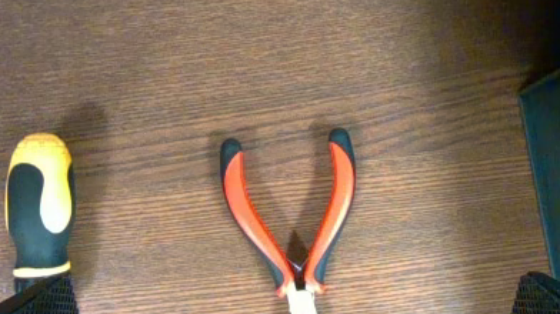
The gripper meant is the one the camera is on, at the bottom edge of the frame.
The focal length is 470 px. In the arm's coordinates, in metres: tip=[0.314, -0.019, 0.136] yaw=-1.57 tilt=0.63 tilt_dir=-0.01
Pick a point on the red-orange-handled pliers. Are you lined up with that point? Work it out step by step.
Red-orange-handled pliers: at (289, 273)
Where the gripper would land if lowered straight down: (293, 250)
Offset right in the picture: about -0.002 m
Offset up in the picture: about -0.010 m
Picture right, in the arm's axes = (cos(yaw), sin(yaw)) = (cos(-1.57), sin(-1.57)) = (0.001, -1.000)
Picture up, in the arm's axes = (-sin(yaw), cos(yaw)) = (1.000, 0.001)
Move = offset right * picture right + offset up * picture up = -0.002 * (0.001, -1.000) + (-0.010) * (1.000, 0.001) = (-0.010, 0.002) m
Target = tip + move = (0.314, -0.019) + (-0.010, 0.002) = (0.304, -0.017) m
Length of the move = sqrt((-0.010)^2 + 0.002^2) = 0.010 m
Lined up (within 0.02 m)? 0.010 < 0.02, so yes
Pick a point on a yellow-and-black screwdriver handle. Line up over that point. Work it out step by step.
Yellow-and-black screwdriver handle: at (42, 180)
Where the gripper would land if lowered straight down: (293, 250)
Offset right in the picture: about -0.116 m
Offset up in the picture: about 0.032 m
Picture right, in the arm's axes = (cos(yaw), sin(yaw)) = (cos(-1.57), sin(-1.57)) = (0.001, -1.000)
Picture up, in the arm's axes = (-sin(yaw), cos(yaw)) = (1.000, 0.001)
Move = offset right * picture right + offset up * picture up = -0.116 * (0.001, -1.000) + 0.032 * (1.000, 0.001) = (0.032, 0.116) m
Target = tip + move = (0.314, -0.019) + (0.032, 0.116) = (0.346, 0.097) m
Length of the move = sqrt(0.032^2 + 0.116^2) = 0.120 m
Lined up before the move (within 0.02 m)? 0.120 >= 0.02, so no
